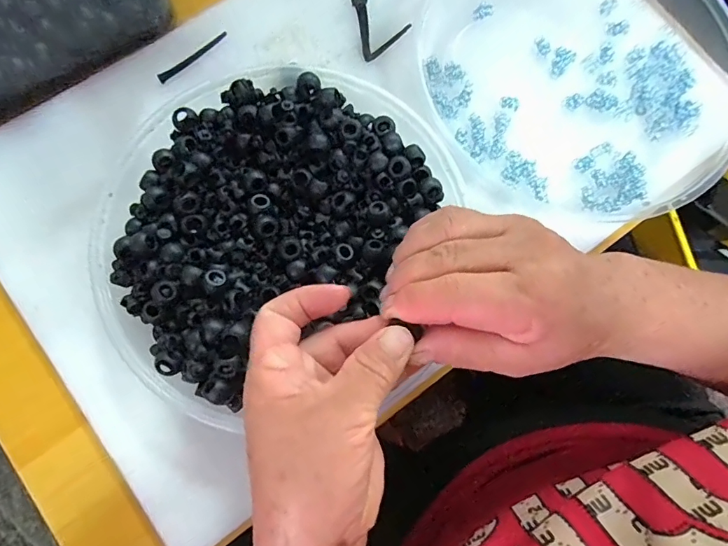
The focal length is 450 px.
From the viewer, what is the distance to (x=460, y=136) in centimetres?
33.6

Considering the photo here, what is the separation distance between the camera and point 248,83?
0.972ft

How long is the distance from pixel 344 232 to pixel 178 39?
21.6 cm

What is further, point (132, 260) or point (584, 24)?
point (584, 24)

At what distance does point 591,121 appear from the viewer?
35.0 centimetres

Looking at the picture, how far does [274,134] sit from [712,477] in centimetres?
29.8

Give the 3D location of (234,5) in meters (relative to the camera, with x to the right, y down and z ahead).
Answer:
(-0.104, -0.217, 0.367)

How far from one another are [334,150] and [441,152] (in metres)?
0.070

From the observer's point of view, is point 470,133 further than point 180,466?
Yes

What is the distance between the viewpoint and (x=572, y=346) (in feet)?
0.640

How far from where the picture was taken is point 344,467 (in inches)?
6.74

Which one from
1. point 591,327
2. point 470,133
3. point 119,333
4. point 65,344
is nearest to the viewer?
point 591,327

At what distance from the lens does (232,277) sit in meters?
0.282

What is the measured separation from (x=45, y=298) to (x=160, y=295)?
9.9cm

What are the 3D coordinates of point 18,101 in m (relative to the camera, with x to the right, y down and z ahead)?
(-0.260, -0.129, 0.342)

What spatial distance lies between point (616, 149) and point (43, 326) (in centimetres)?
42.5

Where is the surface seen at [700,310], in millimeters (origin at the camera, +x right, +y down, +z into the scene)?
(166, 18, 224)

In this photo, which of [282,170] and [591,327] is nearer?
[591,327]

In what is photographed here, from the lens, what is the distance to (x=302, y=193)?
0.302 m

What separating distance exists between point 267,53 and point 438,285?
10.22 inches

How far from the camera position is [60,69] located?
344 mm

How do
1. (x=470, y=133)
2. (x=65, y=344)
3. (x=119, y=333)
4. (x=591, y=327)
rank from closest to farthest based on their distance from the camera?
(x=591, y=327)
(x=119, y=333)
(x=65, y=344)
(x=470, y=133)

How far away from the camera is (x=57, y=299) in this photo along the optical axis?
30.4 cm
